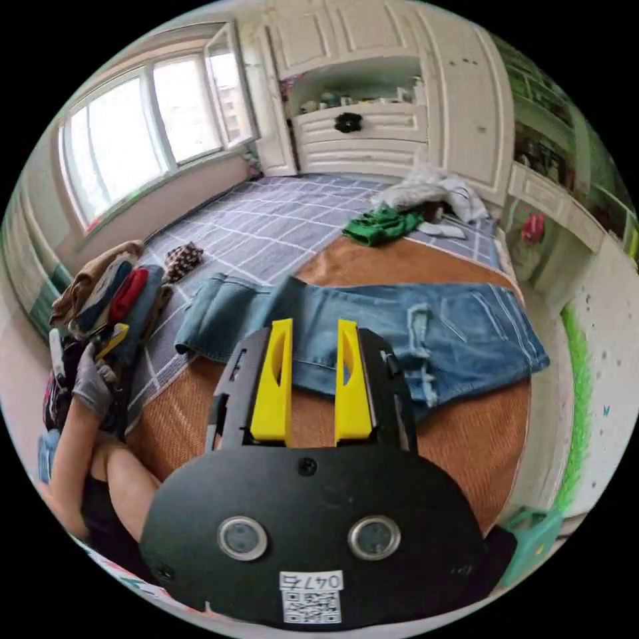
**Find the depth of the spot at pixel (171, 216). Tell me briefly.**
120.1cm.

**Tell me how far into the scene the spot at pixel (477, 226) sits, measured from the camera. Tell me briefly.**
Depth: 69.8cm.

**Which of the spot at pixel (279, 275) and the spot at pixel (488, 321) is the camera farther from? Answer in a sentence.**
The spot at pixel (279, 275) lies farther out.

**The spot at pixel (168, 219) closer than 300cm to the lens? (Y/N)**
Y

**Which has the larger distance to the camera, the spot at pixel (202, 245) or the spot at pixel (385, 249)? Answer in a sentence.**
My answer is the spot at pixel (202, 245).

